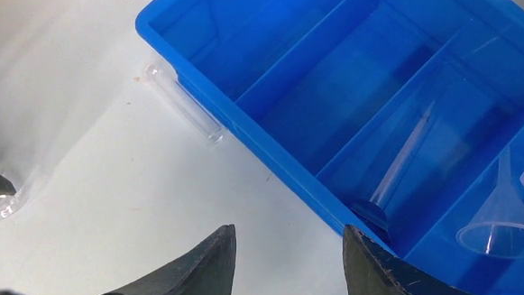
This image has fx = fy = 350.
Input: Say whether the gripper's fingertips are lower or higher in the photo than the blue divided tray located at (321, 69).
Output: Lower.
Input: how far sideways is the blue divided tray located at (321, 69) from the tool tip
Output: Right: 3.0 centimeters.
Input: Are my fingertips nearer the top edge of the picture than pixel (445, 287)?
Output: Yes.
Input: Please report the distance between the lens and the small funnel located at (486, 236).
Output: 28.3 centimeters.
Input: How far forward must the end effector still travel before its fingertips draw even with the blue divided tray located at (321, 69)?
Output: 21.4 centimeters.
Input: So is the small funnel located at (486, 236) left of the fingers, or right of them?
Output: Right.
